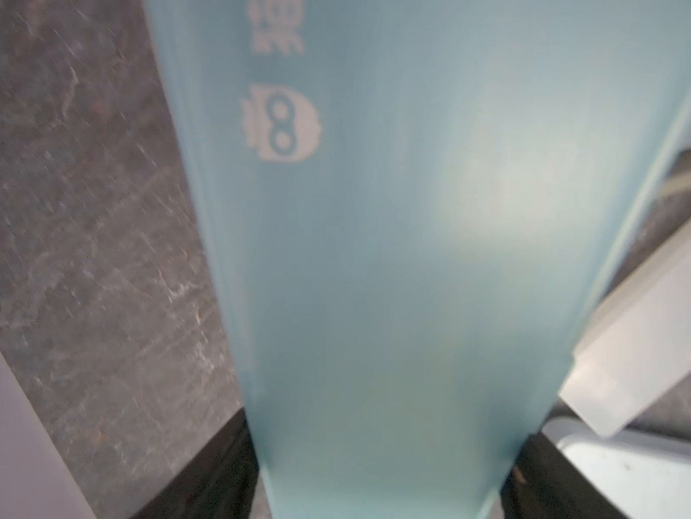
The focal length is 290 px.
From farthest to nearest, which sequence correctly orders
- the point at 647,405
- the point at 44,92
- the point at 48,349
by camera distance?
the point at 48,349 > the point at 44,92 > the point at 647,405

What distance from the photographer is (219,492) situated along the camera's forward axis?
8.0cm

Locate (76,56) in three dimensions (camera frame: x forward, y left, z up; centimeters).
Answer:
(26.9, 23.0, 16.3)

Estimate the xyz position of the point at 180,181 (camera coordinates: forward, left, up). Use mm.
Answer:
(272, 145, 66)

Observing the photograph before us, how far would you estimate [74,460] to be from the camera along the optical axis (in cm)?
34.6

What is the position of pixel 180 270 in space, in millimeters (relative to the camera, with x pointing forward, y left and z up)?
(286, 153, -9)

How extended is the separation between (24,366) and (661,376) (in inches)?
23.39

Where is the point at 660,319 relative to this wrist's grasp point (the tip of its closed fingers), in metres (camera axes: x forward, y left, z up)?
(0.107, -0.232, 0.007)

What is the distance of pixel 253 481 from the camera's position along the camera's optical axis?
9.3cm

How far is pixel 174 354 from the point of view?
303 mm

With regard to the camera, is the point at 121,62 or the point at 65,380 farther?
the point at 65,380

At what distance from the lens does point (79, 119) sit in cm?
27.8

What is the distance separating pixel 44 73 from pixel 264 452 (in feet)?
1.199

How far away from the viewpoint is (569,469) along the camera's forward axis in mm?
65

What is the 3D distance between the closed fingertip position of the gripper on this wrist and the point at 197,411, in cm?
28.1

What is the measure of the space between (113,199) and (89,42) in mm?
123

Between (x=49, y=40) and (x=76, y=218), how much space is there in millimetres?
142

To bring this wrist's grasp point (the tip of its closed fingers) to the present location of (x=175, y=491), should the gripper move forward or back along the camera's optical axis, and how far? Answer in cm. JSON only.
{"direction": "back", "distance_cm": 2.8}

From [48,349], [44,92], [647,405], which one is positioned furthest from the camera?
[48,349]

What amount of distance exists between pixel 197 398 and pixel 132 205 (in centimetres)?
18.4

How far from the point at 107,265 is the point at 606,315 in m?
0.441

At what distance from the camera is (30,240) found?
0.308m

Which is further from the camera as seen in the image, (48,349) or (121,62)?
(48,349)

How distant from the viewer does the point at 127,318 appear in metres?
0.305

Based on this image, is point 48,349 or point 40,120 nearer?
point 40,120

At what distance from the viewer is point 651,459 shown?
0.212 meters

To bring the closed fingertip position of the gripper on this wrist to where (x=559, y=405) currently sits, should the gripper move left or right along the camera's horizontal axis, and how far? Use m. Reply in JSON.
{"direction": "right", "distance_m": 0.183}
